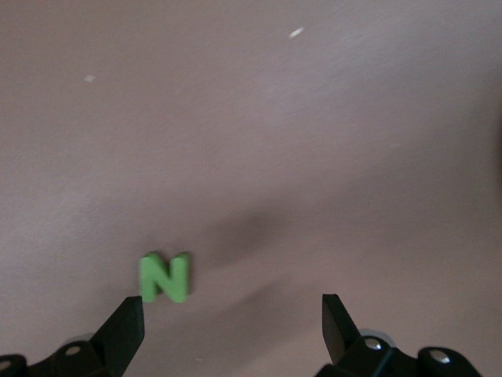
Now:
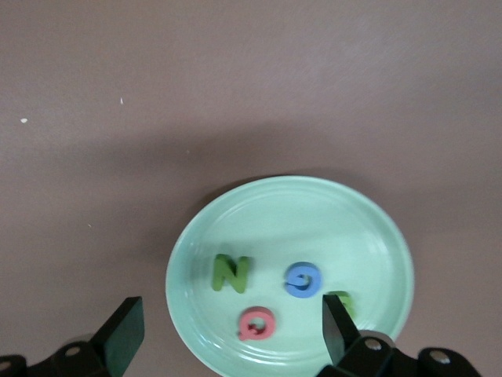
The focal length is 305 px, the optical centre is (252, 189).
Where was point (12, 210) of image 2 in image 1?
[300, 158]
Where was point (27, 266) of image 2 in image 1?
[328, 231]
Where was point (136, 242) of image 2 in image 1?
[462, 144]
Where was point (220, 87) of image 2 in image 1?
out of view
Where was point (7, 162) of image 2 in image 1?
[287, 94]
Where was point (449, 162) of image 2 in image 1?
out of view
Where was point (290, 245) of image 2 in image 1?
out of view
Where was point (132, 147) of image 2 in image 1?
[436, 20]
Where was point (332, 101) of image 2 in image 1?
out of view
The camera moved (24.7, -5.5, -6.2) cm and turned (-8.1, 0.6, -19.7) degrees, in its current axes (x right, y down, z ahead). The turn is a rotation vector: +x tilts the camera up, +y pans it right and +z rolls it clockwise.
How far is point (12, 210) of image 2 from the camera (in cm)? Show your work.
Same point in image 1: (300, 158)
Lens distortion: small
Without the rotation = (300, 158) rotated by (8.1, -0.6, 19.7) degrees = (313, 132)
Parallax in x = 313 - 12 = 301 px
Pixels from centre = 313 - 252 = 61 px
Depth = (focal length · move right - pixels from centre · move ahead) / parallax = (305 · 24.7 - 61 · (-6.2)) / 301 = (7533.5 - (-378.2)) / 301 = 7911.7 / 301 = 26.3 cm
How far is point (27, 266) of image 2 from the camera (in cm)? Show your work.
Same point in image 1: (328, 231)
Lens distortion: small
Without the rotation = (328, 231) rotated by (8.1, -0.6, 19.7) degrees = (313, 211)
Parallax in x = 313 - 27 = 286 px
Pixels from centre = 313 - 252 = 61 px
Depth = (focal length · move right - pixels from centre · move ahead) / parallax = (305 · 24.7 - 61 · (-6.2)) / 286 = (7533.5 - (-378.2)) / 286 = 7911.7 / 286 = 27.7 cm
